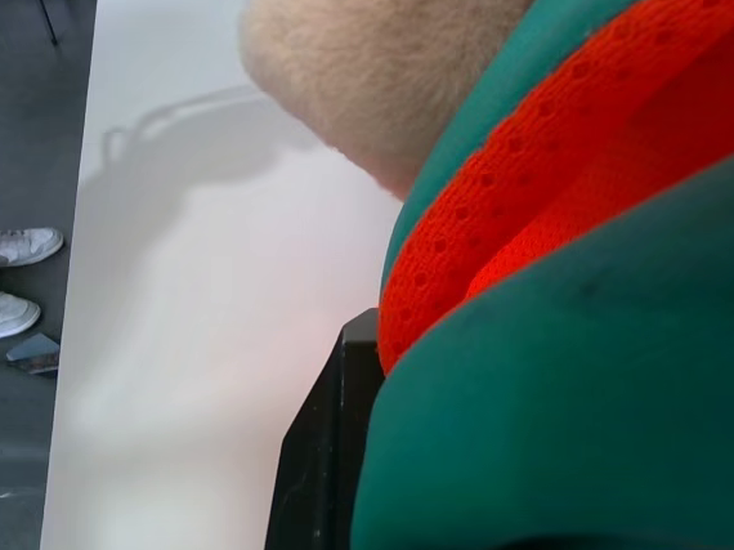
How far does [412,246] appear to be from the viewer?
61mm

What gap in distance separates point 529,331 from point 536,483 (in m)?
0.01

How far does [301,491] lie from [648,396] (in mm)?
41

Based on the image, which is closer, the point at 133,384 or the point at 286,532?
the point at 286,532

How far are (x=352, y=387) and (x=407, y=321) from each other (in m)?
0.01

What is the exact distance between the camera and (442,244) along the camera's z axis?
0.192 feet

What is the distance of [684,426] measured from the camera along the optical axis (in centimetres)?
4.9

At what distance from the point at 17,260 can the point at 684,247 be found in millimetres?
1196

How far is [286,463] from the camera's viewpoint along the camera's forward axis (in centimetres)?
7.0

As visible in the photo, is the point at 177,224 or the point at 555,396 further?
the point at 177,224

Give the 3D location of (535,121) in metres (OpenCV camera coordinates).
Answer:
(0.018, -0.016, 0.053)

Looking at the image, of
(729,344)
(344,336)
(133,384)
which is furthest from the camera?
(133,384)

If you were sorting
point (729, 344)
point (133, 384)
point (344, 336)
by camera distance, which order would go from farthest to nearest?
point (133, 384) > point (344, 336) > point (729, 344)

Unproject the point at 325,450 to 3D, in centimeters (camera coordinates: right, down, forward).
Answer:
(-0.5, 2.2, 6.4)

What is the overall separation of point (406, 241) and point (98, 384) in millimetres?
256

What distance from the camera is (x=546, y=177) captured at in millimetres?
57

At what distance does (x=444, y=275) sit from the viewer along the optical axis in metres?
0.06

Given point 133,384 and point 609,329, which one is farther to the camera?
point 133,384

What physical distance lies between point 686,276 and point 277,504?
55mm

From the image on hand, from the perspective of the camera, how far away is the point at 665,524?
0.170 ft

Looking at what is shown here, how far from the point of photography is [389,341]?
0.213 feet

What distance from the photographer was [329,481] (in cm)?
6.1

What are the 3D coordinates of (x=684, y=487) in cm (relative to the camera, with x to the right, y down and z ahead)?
(3.1, 2.1, 4.9)
